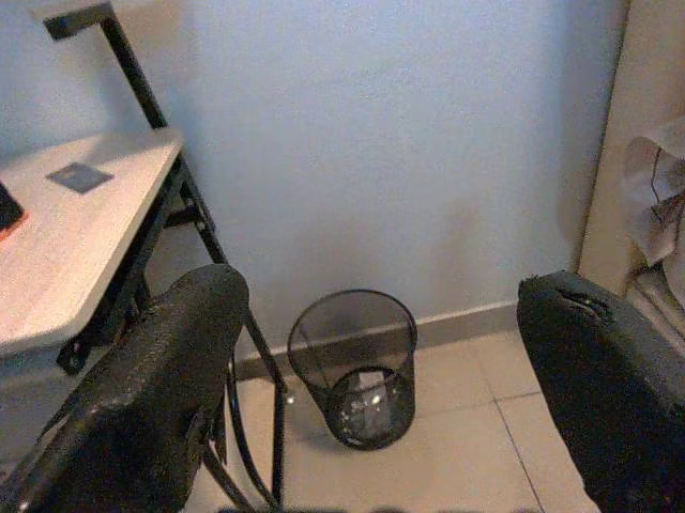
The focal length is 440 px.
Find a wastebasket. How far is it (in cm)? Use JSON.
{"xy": [362, 394], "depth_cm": 95.1}
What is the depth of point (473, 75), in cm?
72.1
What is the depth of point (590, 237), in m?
0.87
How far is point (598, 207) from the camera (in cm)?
80.8
